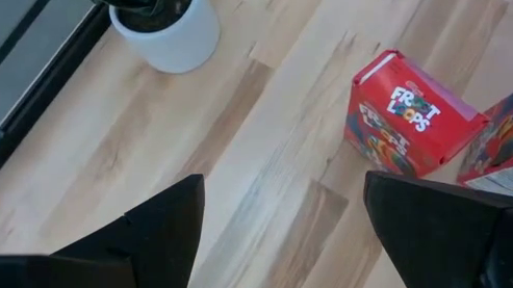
**Question:** What is the current distance between the fingertips and the red cereal box seen at (411, 125), in metres? Leave out the unit.
**Answer:** 0.134

